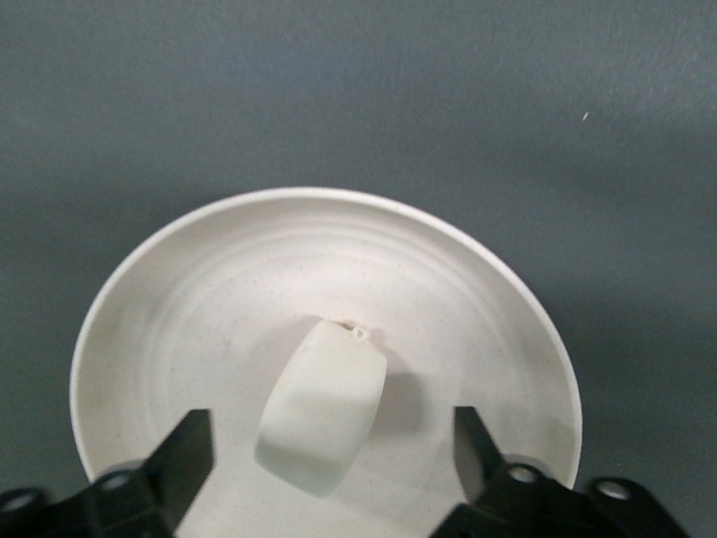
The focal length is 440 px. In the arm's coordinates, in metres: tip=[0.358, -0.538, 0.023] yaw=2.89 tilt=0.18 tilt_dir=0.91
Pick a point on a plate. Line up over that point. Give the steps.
Plate: pixel (197, 324)
Spot straight below the gripper: (334, 438)
Offset right in the image: about -0.060 m
Offset up in the image: about 0.036 m
Image right, in the arm's axes = (cos(yaw), sin(yaw)) = (cos(2.89), sin(2.89)) = (-0.969, 0.249)
Image up, in the arm's axes = (-sin(yaw), cos(yaw)) = (-0.249, -0.969)
Move = offset right * image right + offset up * image up = -0.060 * (-0.969, 0.249) + 0.036 * (-0.249, -0.969) = (0.049, -0.050) m
New position = tip + move = (0.358, -0.538) + (0.049, -0.050) = (0.407, -0.588) m
Distance to move = sqrt(0.049^2 + (-0.050)^2) = 0.070 m
Lined up already (within 0.02 m)? 0.070 >= 0.02, so no
